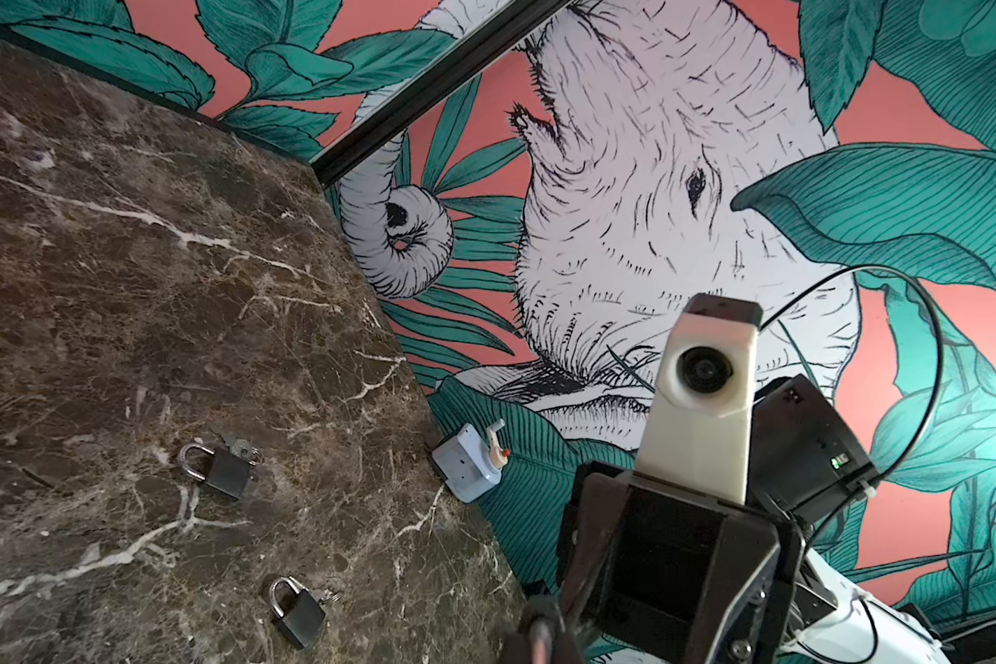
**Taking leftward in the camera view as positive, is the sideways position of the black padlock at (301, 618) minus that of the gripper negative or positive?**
Positive.

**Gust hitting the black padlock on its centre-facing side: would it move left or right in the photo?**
Left.

